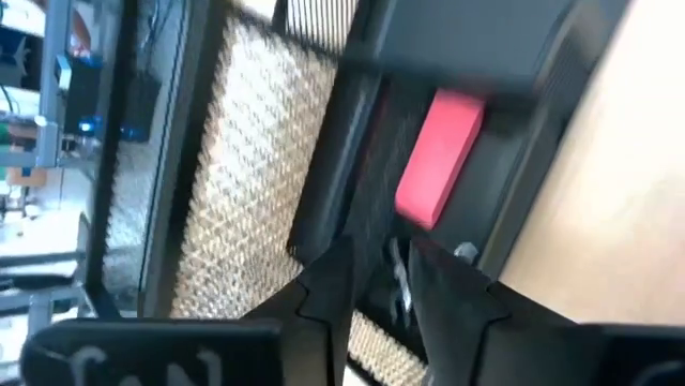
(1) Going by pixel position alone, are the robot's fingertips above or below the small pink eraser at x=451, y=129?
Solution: The robot's fingertips appear below the small pink eraser at x=451, y=129 in the photo.
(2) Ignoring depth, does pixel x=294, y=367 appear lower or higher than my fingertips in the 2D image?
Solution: In the 2D image, pixel x=294, y=367 appears lower than the fingertips.
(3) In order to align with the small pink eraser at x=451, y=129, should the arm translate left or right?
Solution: Hmm, right.
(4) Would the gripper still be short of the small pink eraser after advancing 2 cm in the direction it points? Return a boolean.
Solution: true
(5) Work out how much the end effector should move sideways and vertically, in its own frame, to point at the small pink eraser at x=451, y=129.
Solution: Go 3.2 cm right and 3.3 cm up.
